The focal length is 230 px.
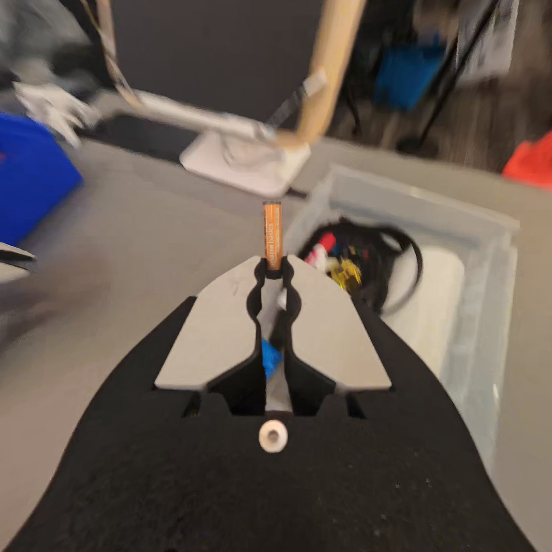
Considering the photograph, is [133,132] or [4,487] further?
[133,132]

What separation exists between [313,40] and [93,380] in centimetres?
45.4

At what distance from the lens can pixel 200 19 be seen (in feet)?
0.867

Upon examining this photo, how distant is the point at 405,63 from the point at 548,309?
6.082 feet

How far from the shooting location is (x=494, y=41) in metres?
1.373

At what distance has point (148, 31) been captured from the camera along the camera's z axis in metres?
0.291

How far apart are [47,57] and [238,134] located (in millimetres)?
1191

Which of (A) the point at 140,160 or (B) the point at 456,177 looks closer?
(B) the point at 456,177

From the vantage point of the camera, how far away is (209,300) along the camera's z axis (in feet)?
0.303

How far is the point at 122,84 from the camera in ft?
1.102

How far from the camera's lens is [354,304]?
91 millimetres

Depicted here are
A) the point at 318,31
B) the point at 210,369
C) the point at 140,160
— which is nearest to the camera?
the point at 210,369

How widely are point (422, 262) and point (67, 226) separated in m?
0.548

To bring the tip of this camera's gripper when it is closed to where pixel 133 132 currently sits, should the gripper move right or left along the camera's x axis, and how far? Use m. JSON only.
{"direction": "left", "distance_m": 0.321}

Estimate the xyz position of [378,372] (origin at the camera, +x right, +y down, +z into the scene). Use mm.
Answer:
(29, 28, 66)

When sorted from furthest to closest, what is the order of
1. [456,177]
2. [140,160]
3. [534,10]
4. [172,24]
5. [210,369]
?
[534,10] > [140,160] > [456,177] > [172,24] > [210,369]

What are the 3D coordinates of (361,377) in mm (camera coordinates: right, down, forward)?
(24, 28, 65)

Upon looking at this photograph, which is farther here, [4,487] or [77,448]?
[4,487]

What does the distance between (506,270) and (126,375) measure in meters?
0.310

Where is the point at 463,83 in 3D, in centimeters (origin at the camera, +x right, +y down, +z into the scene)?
(143.9, -148.1, 177.9)

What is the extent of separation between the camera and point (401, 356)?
0.232 feet

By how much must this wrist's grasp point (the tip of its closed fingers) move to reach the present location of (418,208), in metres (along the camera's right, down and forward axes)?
(0.173, -0.071, 0.137)

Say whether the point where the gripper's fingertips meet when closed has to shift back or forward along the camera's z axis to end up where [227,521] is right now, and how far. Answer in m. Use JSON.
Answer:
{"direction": "back", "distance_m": 0.105}

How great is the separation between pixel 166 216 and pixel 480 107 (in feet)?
7.551

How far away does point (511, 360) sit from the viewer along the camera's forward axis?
278mm

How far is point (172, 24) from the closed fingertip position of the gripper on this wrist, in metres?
0.344

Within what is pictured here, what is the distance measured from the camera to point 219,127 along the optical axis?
0.302 meters
